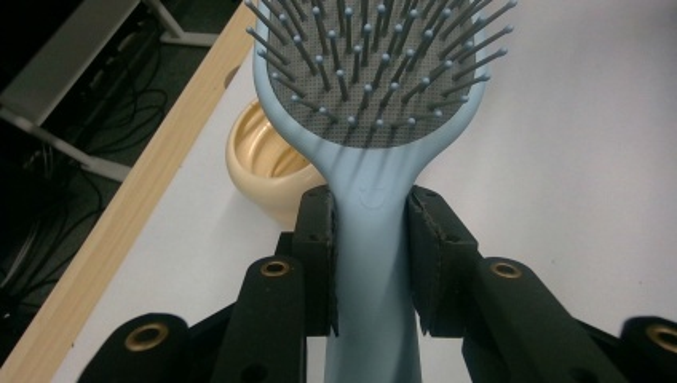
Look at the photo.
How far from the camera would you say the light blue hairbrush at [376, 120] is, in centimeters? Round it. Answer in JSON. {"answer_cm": 8}
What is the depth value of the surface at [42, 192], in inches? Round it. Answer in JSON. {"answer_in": 47}
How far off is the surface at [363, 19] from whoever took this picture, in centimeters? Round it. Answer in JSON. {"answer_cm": 8}
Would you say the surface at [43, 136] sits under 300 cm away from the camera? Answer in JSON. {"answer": true}
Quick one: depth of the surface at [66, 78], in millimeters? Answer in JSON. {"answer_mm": 1368}
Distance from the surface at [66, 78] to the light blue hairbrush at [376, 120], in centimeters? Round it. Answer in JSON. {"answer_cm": 174}
